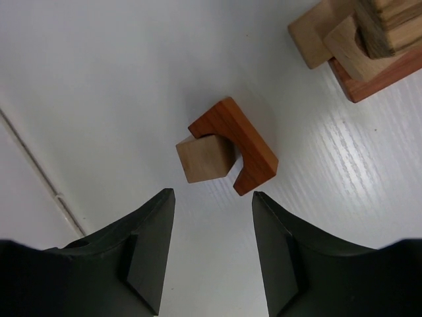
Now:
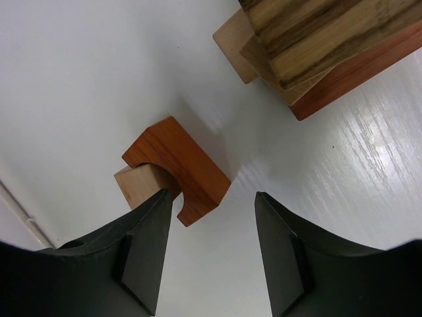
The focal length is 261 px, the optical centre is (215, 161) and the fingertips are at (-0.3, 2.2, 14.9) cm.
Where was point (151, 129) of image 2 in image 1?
[223, 103]
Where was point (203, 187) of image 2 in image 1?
[264, 157]
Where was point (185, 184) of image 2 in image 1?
[248, 154]
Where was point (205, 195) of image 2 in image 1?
[265, 164]
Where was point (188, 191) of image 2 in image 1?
[250, 160]
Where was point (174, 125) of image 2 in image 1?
[234, 104]
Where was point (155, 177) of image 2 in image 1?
[219, 148]
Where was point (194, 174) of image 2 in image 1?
[256, 146]
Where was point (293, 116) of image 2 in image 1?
[345, 100]
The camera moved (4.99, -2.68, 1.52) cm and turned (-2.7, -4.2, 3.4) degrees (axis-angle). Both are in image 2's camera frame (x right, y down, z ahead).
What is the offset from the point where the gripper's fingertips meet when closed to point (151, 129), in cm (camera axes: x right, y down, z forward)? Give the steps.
Match in image 1: (223, 103)
Lens distortion: small
With the camera's turn undone = (223, 103) rotated by (2.7, 4.2, -3.4) degrees = (239, 89)
Shift in x = 239 - 151 = 88 px
Pixels from centre = 239 - 215 = 24 px
Depth = (focal length * move right - pixels from centre * move ahead) / shift = (261 * 4.99 - 24 * 1.52) / 88 = (1302.39 - 36.48) / 88 = 1265.91 / 88 = 14.4 cm
Right of the camera = (x - centre x) * depth / focal length = (151 - 215) * 14.4 / 261 = -3.5 cm
Down from the camera = (y - centre y) * depth / focal length = (129 - 161) * 14.4 / 261 = -1.8 cm
Offset = (right, down, depth) - fingertips = (-3.5, -1.8, 14.4) - (-0.3, 2.2, 14.9) = (-3.2, -4.0, -0.5) cm
Between the fingers? no
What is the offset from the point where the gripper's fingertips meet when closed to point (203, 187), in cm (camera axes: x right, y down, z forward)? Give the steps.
Match in image 1: (264, 157)
Lens distortion: small
With the camera's turn undone = (264, 157) rotated by (2.7, 4.2, -3.4) degrees = (284, 141)
Shift in x = 284 - 203 = 81 px
Pixels from centre = 284 - 215 = 69 px
Depth = (focal length * move right - pixels from centre * move ahead) / shift = (261 * 4.99 - 69 * 1.52) / 81 = (1302.39 - 104.88) / 81 = 1197.51 / 81 = 14.8 cm
Right of the camera = (x - centre x) * depth / focal length = (203 - 215) * 14.8 / 261 = -0.7 cm
Down from the camera = (y - centre y) * depth / focal length = (187 - 161) * 14.8 / 261 = 1.5 cm
Offset = (right, down, depth) - fingertips = (-0.7, 1.5, 14.8) - (-0.3, 2.2, 14.9) = (-0.4, -0.7, -0.1) cm
Between the fingers? yes
